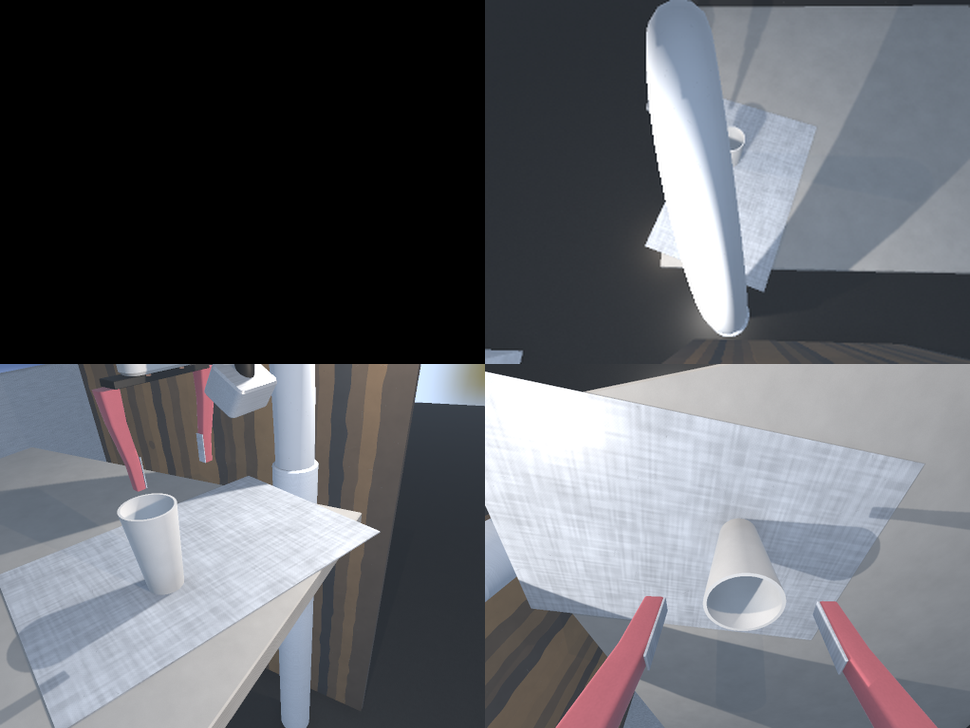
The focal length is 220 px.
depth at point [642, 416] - 7.9 inches
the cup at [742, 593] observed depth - 8.8 inches
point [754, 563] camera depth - 6.7 inches
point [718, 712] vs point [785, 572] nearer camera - Point [785, 572]
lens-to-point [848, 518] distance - 10.1 inches
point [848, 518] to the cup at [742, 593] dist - 6.1 inches
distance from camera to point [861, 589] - 12.7 inches
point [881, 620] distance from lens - 14.2 inches
